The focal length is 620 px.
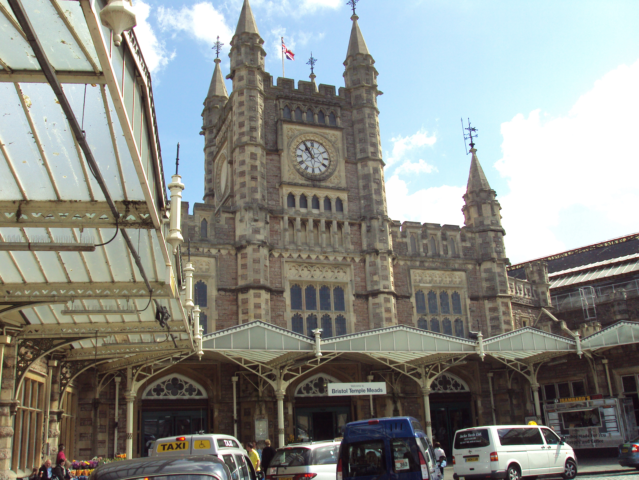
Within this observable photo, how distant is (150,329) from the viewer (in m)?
15.5

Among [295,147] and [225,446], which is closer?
[225,446]

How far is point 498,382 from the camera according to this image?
1155 inches

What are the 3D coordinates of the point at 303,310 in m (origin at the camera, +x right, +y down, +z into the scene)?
(-0.70, 3.11, 27.33)

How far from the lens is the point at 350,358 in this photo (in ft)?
84.6

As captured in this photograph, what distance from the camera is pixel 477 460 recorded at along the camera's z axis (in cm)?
1584

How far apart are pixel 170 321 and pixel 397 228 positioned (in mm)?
16788

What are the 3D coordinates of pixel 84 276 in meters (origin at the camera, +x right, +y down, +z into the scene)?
(-4.93, 0.77, 12.95)

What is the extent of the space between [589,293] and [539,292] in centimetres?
856

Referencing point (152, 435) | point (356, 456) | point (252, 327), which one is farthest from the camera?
point (152, 435)

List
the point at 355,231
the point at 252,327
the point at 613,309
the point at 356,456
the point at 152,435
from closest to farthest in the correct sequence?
the point at 356,456
the point at 252,327
the point at 152,435
the point at 355,231
the point at 613,309

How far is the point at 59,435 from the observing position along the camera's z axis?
18.6m

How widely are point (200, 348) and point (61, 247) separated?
9.72 meters

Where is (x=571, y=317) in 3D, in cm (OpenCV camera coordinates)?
(1556, 477, 3806)

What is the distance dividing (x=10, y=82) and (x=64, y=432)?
51.7 feet

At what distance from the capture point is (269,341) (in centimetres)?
2075

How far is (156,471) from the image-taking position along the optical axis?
6168mm

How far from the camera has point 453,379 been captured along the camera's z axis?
29312 millimetres

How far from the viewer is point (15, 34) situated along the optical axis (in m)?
6.37

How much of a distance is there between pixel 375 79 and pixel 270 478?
78.7ft

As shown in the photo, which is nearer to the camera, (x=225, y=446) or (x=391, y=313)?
(x=225, y=446)

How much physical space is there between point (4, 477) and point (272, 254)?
15.7 m
